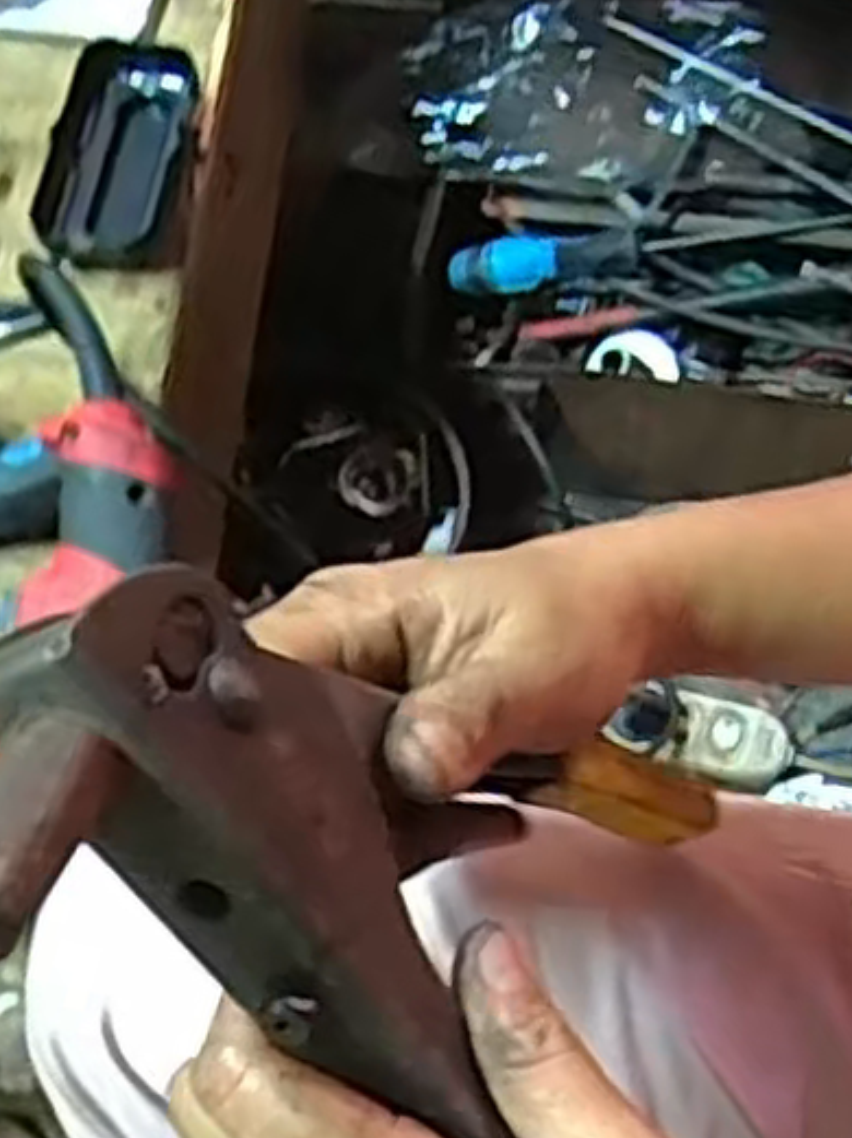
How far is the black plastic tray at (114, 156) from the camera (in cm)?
64.5
